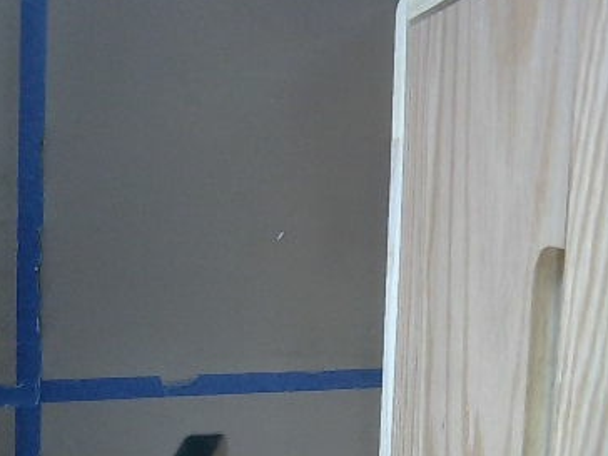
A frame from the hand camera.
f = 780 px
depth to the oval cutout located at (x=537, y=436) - 234 millimetres
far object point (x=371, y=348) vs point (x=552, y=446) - point (x=371, y=348)
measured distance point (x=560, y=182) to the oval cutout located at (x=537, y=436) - 79 millimetres
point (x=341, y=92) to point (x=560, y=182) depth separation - 148 millimetres
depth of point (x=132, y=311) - 358 millimetres
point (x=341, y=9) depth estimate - 369 millimetres
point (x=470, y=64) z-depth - 292 millimetres
